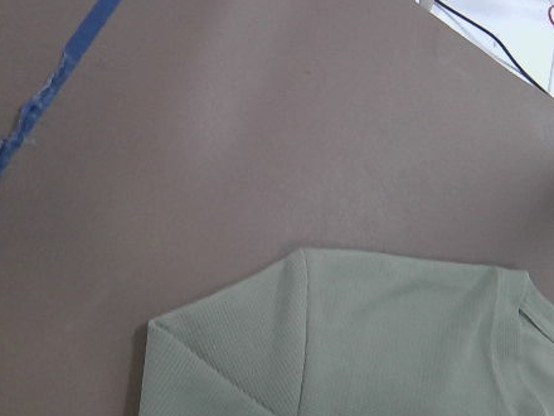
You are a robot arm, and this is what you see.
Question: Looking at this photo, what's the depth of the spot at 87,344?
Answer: It's about 25.6 centimeters away.

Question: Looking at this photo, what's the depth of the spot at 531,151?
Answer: It's about 44.5 centimeters away.

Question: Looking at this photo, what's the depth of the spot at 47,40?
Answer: It's about 29.8 centimeters away.

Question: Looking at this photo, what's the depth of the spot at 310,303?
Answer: It's about 31.6 centimeters away.

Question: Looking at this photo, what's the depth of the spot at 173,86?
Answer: It's about 32.3 centimeters away.

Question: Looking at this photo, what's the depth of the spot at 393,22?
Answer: It's about 42.4 centimeters away.

